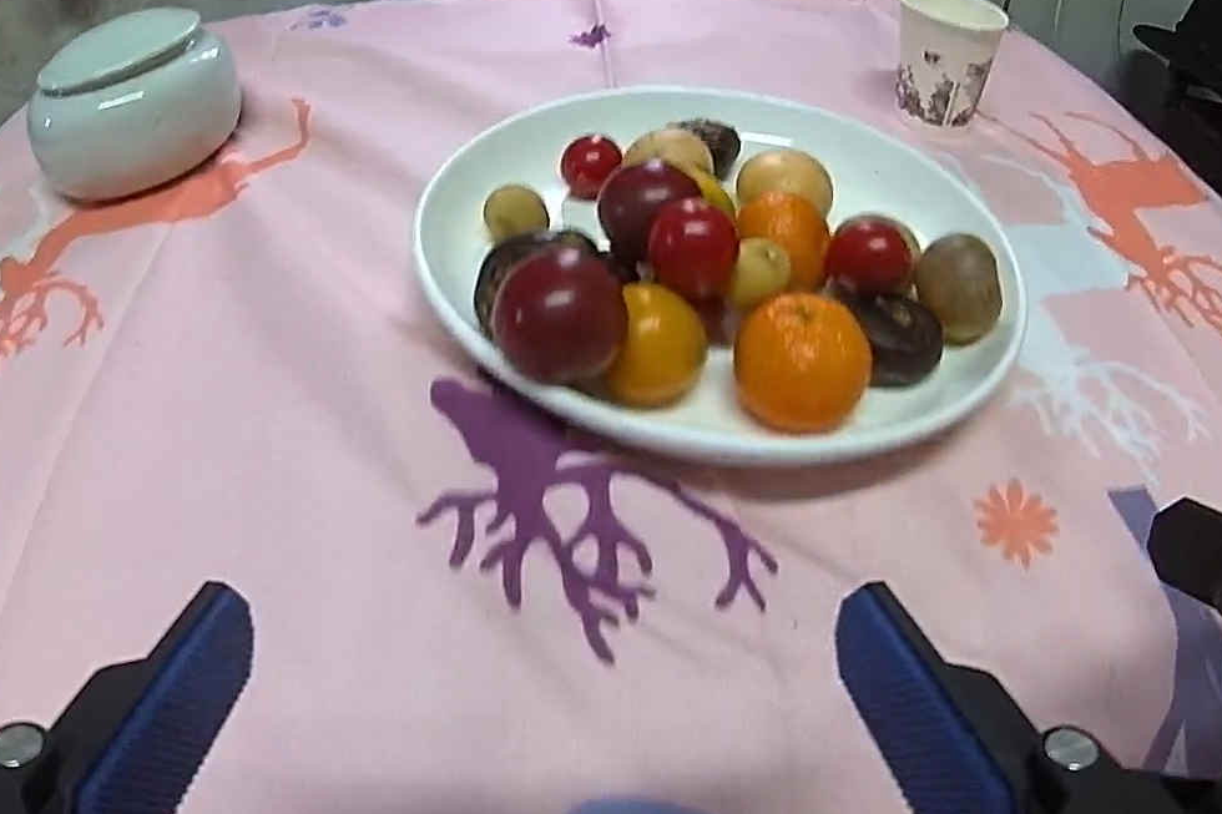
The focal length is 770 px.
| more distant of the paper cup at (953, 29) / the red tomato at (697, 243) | paper cup |
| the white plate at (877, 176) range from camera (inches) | 13.8 |
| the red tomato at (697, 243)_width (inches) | 1.2 |
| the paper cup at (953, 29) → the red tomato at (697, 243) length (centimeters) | 26.4 |
